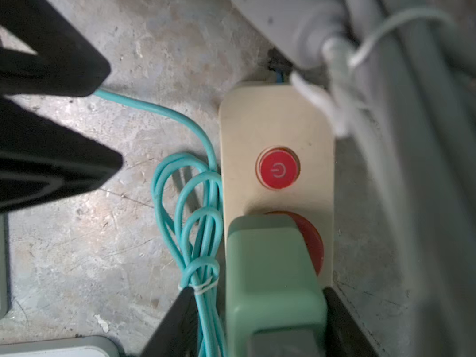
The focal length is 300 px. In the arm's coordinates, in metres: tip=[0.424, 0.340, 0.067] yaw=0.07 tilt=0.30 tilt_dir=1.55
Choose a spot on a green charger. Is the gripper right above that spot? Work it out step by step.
Green charger: pixel (271, 268)
Spot straight below the gripper: (250, 305)
Offset right in the image ≈ 0.005 m
Offset up in the image ≈ 0.018 m
Image right, in the arm's axes = (cos(yaw), sin(yaw)) = (cos(0.07), sin(0.07)) = (0.998, 0.070)
Image up, in the arm's axes = (-sin(yaw), cos(yaw)) = (-0.070, 0.998)
Move = offset right × image right + offset up × image up = 0.005 × (0.998, 0.070) + 0.018 × (-0.070, 0.998) = (0.004, 0.018) m
New position = tip + move = (0.424, 0.340) + (0.004, 0.018) = (0.428, 0.358) m
Length of the move = √(0.004² + 0.018²) = 0.018 m
Lined up (within 0.02 m)? 0.018 < 0.02, so yes
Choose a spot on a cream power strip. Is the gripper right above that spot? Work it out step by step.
Cream power strip: pixel (275, 122)
Spot straight below the gripper: (250, 305)
Offset right in the image ≈ 0.011 m
Offset up in the image ≈ 0.051 m
Image right, in the arm's axes = (cos(yaw), sin(yaw)) = (cos(0.07), sin(0.07)) = (0.998, 0.070)
Image up, in the arm's axes = (-sin(yaw), cos(yaw)) = (-0.070, 0.998)
Move = offset right × image right + offset up × image up = 0.011 × (0.998, 0.070) + 0.051 × (-0.070, 0.998) = (0.007, 0.052) m
New position = tip + move = (0.424, 0.340) + (0.007, 0.052) = (0.431, 0.392) m
Length of the move = √(0.007² + 0.052²) = 0.052 m
Lined up (within 0.02 m)? 0.052 ≥ 0.02, so no
